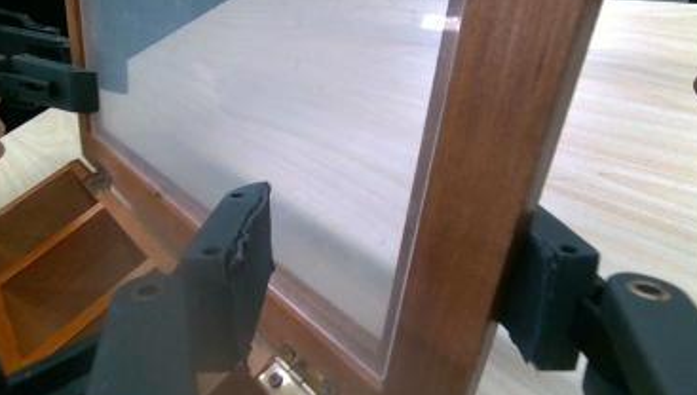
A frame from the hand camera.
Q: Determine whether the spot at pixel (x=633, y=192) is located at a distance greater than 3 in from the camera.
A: yes
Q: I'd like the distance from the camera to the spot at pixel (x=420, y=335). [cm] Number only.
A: 8.2
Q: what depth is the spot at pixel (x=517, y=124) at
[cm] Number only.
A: 6.5
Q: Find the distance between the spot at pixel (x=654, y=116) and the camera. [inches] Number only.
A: 8.8
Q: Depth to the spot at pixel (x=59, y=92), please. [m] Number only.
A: 0.201
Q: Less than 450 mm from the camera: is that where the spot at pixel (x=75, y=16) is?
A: yes
